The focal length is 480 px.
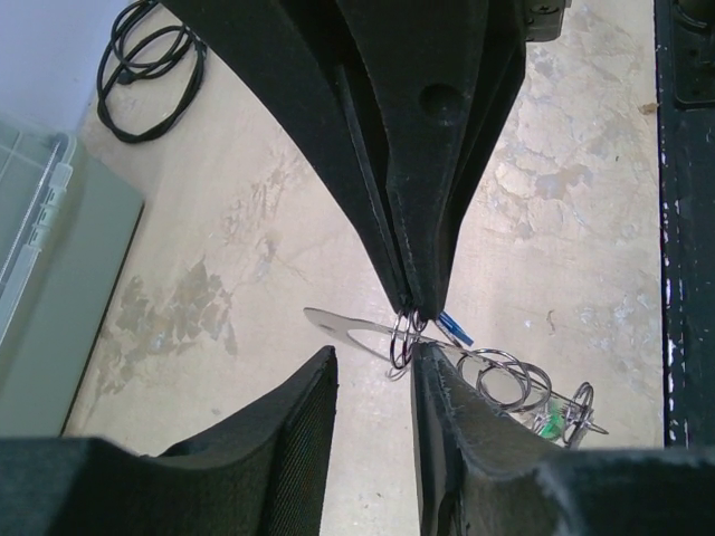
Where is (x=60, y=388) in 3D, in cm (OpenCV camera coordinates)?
(-29.4, 12.0, 50.6)

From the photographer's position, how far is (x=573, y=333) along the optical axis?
1.161 ft

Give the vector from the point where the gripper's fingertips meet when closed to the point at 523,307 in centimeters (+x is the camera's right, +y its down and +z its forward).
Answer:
(12.7, 0.6, 22.7)

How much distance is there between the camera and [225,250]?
517 mm

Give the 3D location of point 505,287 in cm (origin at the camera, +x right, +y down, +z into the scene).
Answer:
(12.3, 1.6, 38.7)

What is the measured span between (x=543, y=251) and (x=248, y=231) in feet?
0.974

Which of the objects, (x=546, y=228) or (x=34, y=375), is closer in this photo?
(x=546, y=228)

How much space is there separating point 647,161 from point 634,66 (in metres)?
0.099

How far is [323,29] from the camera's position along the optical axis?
0.077 metres

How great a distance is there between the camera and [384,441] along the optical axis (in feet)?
1.258

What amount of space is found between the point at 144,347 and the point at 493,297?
35.8cm

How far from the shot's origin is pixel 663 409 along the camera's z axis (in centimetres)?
31.4

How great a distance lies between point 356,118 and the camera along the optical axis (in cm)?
8.9

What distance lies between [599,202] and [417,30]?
0.367 meters

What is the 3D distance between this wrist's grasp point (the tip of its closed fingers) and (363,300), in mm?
286

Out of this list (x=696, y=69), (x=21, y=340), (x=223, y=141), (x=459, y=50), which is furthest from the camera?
(x=223, y=141)

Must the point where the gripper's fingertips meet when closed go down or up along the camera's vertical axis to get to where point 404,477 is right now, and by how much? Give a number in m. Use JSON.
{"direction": "down", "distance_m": 0.137}

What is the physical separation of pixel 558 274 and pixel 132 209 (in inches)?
18.23

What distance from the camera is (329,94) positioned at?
8.5 centimetres

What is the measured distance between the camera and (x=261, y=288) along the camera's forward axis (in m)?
0.482

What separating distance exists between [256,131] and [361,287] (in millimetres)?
242

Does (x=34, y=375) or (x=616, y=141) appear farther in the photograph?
(x=34, y=375)

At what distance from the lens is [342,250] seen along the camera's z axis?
460mm

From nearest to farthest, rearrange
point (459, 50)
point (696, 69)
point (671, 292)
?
point (459, 50)
point (671, 292)
point (696, 69)

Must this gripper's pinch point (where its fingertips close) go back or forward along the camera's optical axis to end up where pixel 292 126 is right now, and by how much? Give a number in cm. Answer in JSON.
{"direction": "back", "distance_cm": 5.4}

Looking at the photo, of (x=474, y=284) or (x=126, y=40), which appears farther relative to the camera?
(x=126, y=40)

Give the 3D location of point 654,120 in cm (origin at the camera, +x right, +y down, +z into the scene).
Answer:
(25.3, -12.6, 38.4)
